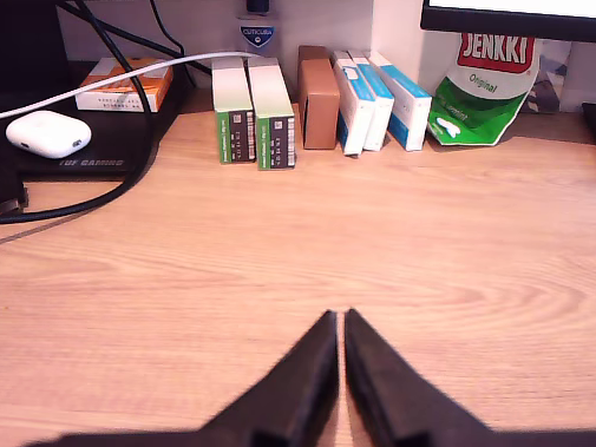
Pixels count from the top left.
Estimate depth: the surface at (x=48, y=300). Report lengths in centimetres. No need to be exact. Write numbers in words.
thirty-two centimetres
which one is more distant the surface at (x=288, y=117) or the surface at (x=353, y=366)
the surface at (x=288, y=117)
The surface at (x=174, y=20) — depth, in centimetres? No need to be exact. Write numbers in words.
fifty-eight centimetres
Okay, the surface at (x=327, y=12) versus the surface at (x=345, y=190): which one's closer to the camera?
the surface at (x=345, y=190)
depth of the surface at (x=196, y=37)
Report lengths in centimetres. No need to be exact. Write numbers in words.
fifty-eight centimetres
